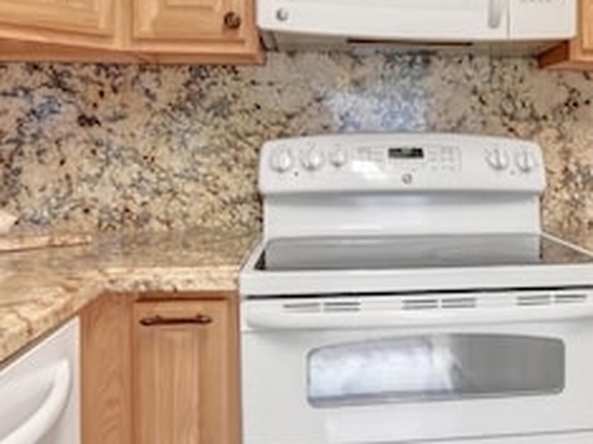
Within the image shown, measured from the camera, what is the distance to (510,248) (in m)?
1.72

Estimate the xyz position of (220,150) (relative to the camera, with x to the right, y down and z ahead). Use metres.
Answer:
(-0.20, -0.21, 2.13)

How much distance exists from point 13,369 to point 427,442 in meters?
0.78

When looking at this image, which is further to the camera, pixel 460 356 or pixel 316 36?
pixel 316 36

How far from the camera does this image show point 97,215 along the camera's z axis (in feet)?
7.09

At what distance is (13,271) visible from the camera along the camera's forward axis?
5.04 ft

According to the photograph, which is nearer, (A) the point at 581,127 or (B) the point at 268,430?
(B) the point at 268,430

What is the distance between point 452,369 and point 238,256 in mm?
528

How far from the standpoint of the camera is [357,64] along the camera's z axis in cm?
208

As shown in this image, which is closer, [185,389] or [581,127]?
[185,389]

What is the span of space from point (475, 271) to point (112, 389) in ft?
2.40

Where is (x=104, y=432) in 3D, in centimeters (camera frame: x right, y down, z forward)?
(-34, 38, 155)

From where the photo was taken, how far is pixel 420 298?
4.79 ft

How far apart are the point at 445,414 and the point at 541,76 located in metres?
1.05

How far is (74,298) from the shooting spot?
135 cm

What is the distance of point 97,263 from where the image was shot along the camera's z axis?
1614 millimetres

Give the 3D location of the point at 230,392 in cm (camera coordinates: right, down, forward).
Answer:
(-11, 33, 157)

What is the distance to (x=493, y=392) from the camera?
1505 mm

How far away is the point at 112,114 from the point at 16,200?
1.09 ft

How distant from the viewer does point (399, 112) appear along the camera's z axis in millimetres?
2077

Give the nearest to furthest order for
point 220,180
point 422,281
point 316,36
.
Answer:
point 422,281
point 316,36
point 220,180

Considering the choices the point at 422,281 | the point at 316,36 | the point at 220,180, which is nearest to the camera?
the point at 422,281

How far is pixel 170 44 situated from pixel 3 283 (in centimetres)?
68
